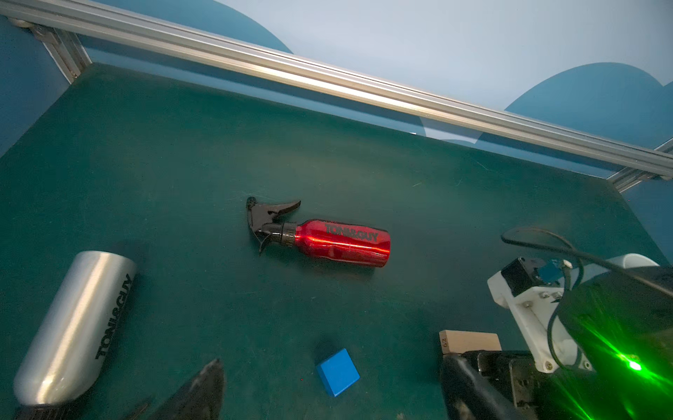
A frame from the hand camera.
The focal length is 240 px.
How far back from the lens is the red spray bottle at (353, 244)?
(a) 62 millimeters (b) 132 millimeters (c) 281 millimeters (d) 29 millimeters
(c) 281 millimeters
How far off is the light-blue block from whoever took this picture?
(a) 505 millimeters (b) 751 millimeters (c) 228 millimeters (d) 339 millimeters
(c) 228 millimeters
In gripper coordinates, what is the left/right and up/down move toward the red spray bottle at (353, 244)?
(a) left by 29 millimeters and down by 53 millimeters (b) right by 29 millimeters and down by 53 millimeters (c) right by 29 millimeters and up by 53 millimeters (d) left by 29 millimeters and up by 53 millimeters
(b) right by 29 millimeters and down by 53 millimeters
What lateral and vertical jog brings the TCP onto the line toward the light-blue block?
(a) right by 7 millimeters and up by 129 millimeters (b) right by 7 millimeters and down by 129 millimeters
(b) right by 7 millimeters and down by 129 millimeters
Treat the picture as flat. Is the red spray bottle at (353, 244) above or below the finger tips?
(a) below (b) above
(b) above
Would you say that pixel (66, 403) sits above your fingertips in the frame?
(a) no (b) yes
(a) no
